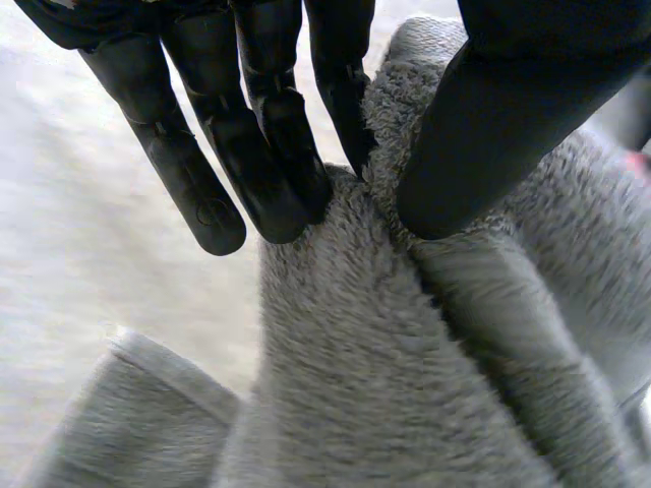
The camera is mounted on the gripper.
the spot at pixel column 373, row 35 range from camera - 34 inches
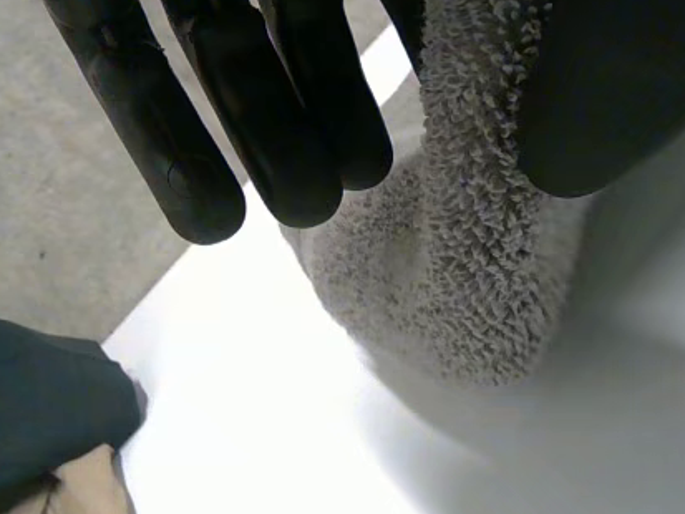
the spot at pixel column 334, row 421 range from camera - 11 inches
